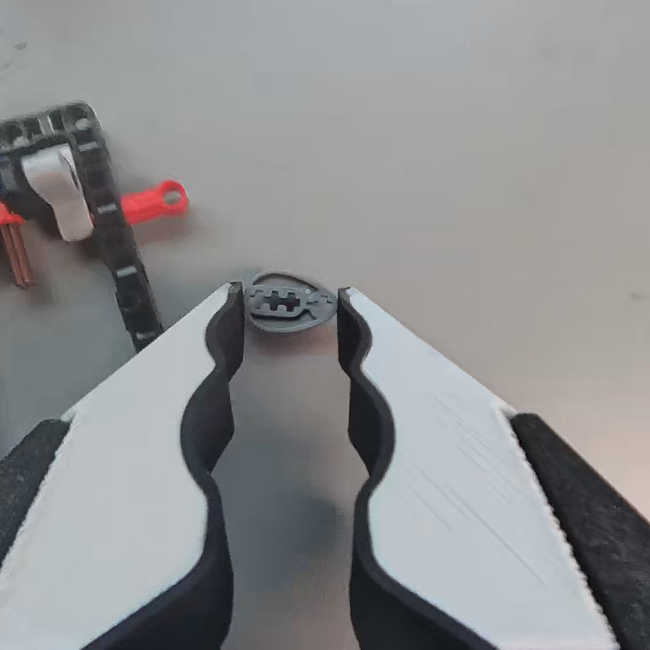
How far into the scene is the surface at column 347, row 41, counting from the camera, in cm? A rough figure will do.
approximately 17 centimetres
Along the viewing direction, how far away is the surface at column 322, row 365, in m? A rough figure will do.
approximately 0.16 metres
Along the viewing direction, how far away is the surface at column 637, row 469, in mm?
approximately 166 millimetres
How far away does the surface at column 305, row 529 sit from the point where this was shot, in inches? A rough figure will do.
approximately 6 inches
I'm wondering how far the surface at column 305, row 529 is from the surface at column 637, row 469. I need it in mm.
approximately 90 millimetres
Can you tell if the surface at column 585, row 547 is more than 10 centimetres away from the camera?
no
